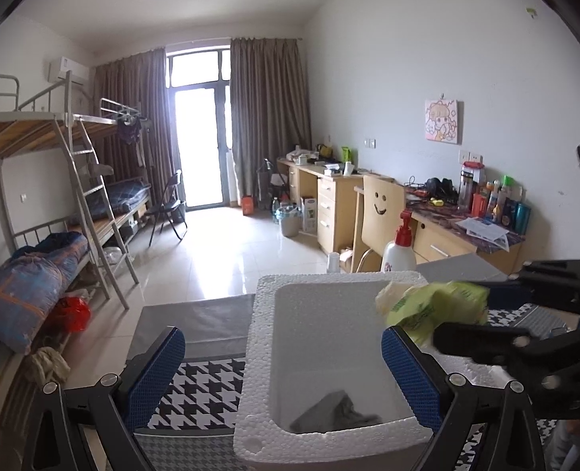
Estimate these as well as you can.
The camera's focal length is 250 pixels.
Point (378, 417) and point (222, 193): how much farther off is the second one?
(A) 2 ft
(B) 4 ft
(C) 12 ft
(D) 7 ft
(C)

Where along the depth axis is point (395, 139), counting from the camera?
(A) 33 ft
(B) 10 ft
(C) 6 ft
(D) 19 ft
(C)

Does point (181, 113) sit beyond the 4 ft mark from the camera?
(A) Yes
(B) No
(A)

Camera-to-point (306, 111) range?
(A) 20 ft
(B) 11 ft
(B)

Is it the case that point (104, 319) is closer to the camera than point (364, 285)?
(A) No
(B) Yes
(A)

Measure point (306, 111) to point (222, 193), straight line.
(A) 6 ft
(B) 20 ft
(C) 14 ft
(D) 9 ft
(A)

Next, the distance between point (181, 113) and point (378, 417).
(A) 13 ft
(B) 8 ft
(A)

